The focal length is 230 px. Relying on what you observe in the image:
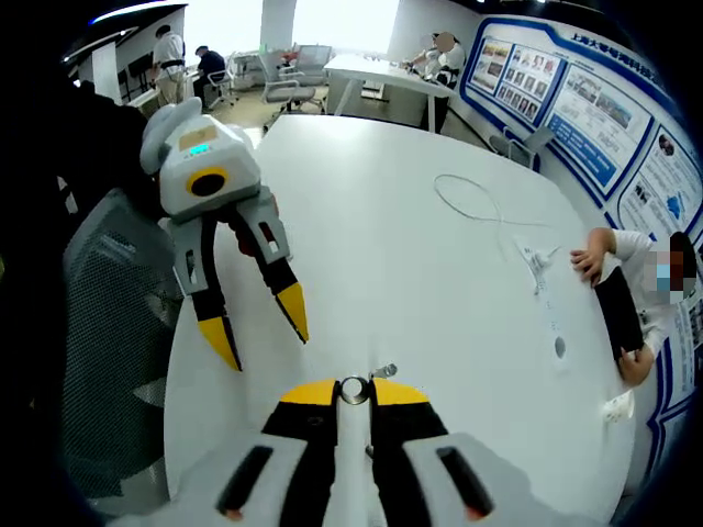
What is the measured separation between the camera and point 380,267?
0.31 meters

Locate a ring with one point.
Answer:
(354, 390)

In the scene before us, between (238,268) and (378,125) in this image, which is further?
(378,125)

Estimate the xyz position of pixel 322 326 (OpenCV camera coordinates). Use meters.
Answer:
(-0.038, 0.064, 0.258)

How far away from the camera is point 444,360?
0.25m

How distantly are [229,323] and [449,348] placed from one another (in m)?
0.25

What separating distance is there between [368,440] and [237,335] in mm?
185

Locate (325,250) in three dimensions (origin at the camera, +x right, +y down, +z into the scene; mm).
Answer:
(-41, -28, 316)

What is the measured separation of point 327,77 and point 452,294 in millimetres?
3114

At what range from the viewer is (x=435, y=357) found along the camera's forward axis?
0.25 metres

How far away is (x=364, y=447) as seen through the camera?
18.9 centimetres

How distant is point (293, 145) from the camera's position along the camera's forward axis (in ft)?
1.53

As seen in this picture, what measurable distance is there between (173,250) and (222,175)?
20.5cm

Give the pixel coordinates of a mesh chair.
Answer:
(104, 328)

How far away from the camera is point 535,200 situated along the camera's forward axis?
21.23 inches

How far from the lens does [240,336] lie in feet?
0.77

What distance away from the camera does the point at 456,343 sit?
10.52 inches

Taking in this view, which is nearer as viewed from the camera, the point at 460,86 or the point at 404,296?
the point at 404,296

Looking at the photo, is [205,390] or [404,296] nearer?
[205,390]
